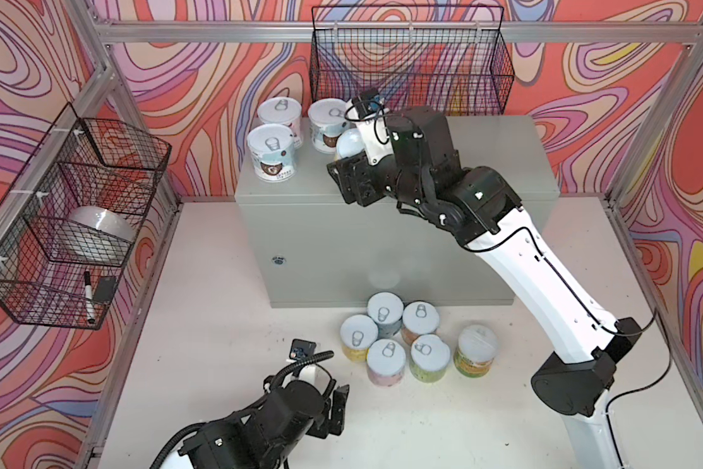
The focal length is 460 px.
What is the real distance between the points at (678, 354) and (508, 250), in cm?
75.6
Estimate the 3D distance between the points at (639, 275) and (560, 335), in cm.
73.4
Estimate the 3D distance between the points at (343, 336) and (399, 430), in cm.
20.4
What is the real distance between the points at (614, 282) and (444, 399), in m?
0.502
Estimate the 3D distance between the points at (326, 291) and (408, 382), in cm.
25.0
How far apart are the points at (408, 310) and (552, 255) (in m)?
0.467
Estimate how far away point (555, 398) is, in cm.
56.4
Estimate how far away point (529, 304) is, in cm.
53.5
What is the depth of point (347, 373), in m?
0.925
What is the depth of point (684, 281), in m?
1.010
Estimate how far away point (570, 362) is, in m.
0.528
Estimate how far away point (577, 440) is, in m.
0.617
